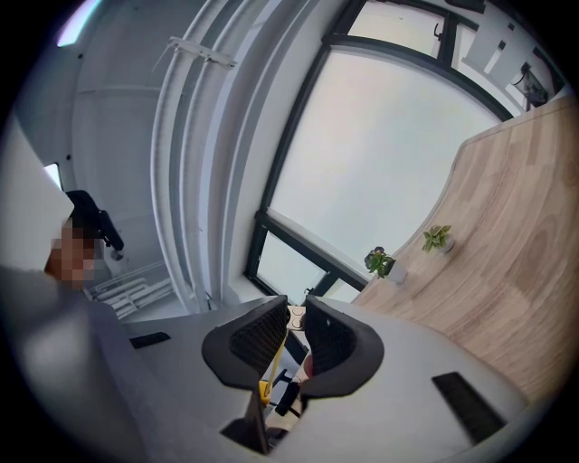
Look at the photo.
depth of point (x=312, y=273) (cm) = 125.3
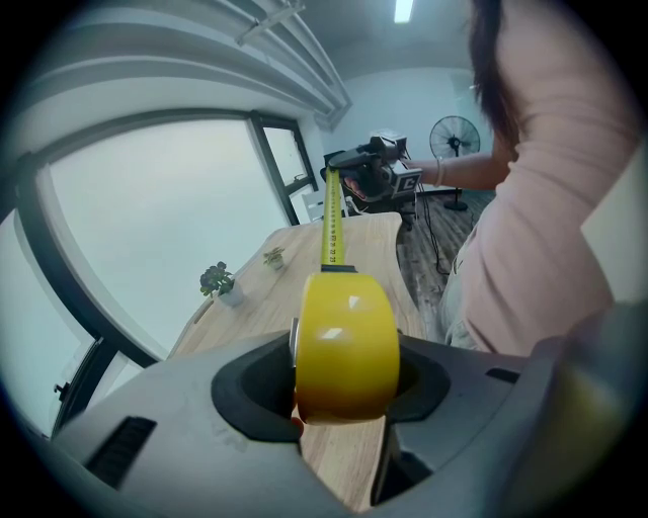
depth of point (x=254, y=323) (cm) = 39.3
